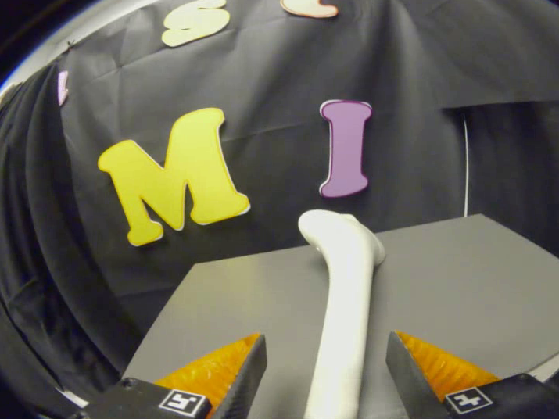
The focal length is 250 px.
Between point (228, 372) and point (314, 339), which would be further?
point (314, 339)

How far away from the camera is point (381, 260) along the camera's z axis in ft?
0.935

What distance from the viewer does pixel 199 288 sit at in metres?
0.327

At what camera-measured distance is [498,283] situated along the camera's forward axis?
0.573 ft

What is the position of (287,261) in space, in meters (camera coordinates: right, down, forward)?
(0.010, 0.085, 0.355)

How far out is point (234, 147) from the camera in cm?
60.1

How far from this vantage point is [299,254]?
367mm

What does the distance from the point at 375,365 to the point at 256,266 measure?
0.248m

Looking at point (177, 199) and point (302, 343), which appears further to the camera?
point (177, 199)

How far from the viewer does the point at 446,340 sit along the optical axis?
13.7cm

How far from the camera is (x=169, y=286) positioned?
0.659 meters

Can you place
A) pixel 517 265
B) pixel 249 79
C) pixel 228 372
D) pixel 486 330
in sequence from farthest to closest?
1. pixel 249 79
2. pixel 517 265
3. pixel 486 330
4. pixel 228 372

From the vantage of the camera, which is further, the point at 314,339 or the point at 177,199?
the point at 177,199

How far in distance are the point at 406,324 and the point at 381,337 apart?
0.027 meters

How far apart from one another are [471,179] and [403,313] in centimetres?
59.6

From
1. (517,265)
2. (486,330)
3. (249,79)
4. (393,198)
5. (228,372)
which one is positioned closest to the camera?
(228,372)

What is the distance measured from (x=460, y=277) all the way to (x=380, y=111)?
1.794 feet

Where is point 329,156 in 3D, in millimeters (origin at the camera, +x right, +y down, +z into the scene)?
(123, -157, 625)

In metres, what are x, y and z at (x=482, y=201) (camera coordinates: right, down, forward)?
(0.535, -0.045, 0.515)

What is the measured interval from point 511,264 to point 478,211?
44.8 cm

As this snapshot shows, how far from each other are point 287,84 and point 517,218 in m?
0.674

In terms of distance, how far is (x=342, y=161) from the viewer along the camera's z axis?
631mm

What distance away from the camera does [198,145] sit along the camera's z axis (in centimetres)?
56.9
